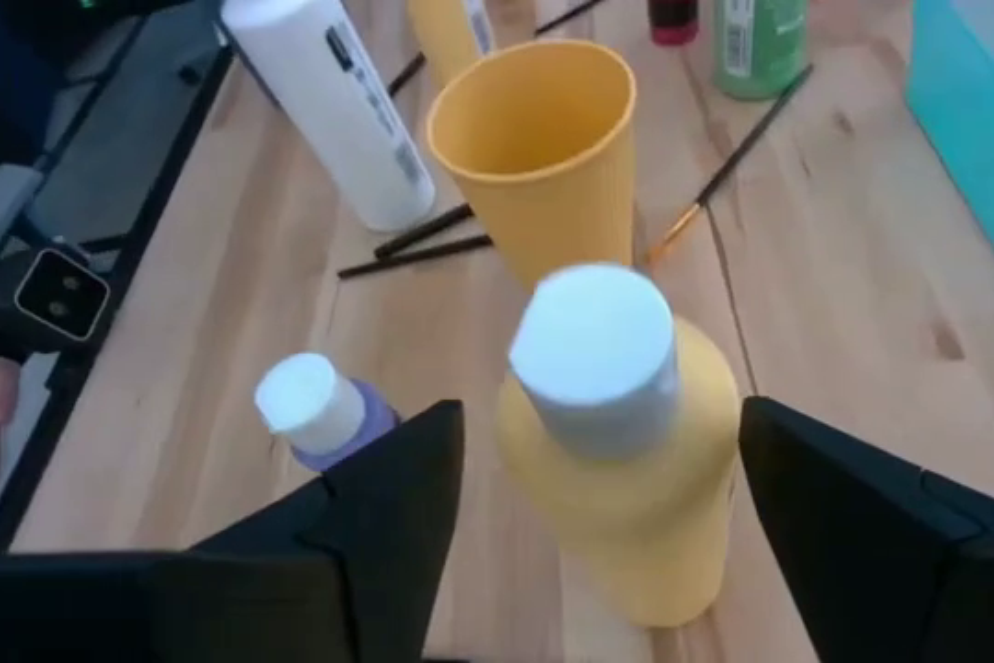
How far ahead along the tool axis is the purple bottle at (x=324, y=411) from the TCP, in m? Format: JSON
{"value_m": 0.063}
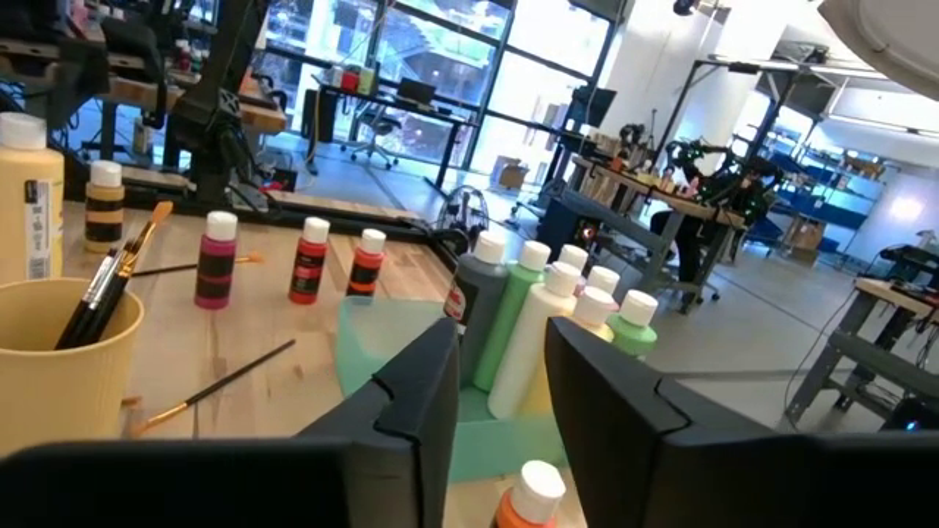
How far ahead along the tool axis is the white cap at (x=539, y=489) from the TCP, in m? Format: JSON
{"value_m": 0.104}
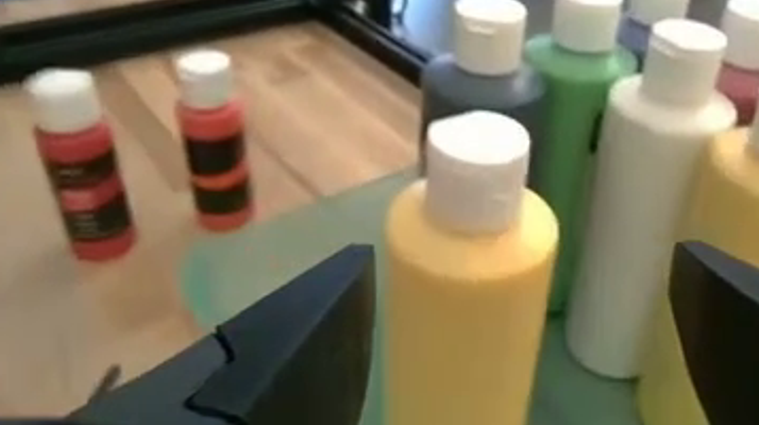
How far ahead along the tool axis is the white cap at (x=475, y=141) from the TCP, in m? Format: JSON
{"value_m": 0.075}
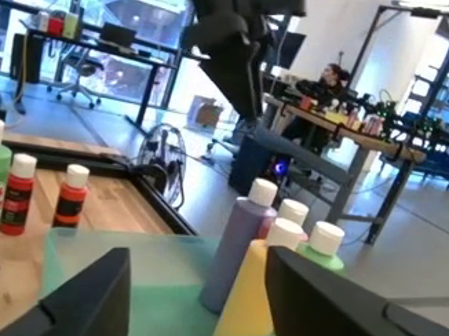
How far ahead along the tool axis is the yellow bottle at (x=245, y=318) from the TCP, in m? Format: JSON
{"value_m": 0.248}
